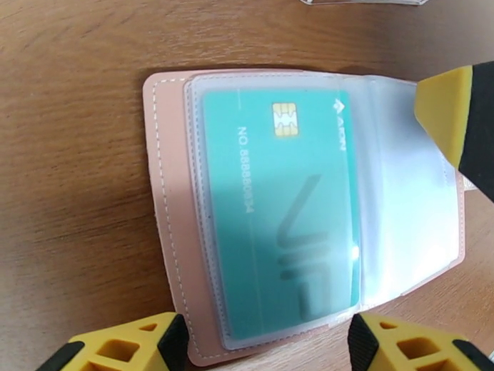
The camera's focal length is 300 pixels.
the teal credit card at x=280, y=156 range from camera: 10.4 cm
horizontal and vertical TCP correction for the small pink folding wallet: 1.0 cm to the right, 2.6 cm up
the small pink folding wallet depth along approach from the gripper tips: 3.3 cm
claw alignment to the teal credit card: 0.1 cm to the right, 4.2 cm up
